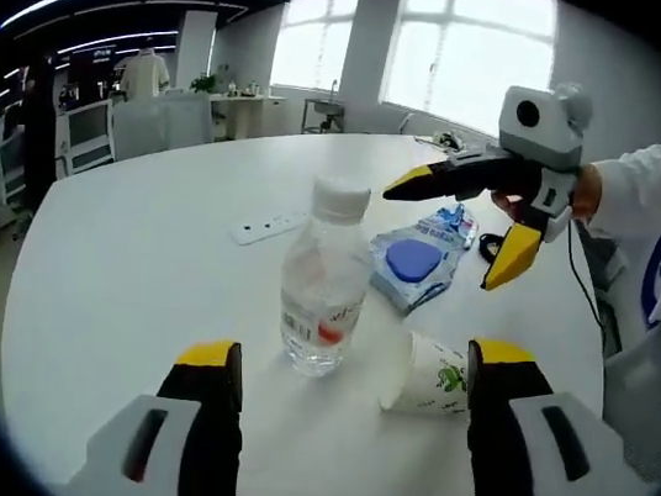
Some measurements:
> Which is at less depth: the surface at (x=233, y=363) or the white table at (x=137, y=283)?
surface at (x=233, y=363)
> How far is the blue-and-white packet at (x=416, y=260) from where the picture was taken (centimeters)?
37.1
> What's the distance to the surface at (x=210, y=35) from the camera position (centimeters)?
366.0
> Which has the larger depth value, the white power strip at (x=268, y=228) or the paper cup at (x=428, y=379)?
white power strip
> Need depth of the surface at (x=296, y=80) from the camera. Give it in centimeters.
341.9
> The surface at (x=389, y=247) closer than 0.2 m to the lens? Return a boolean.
false
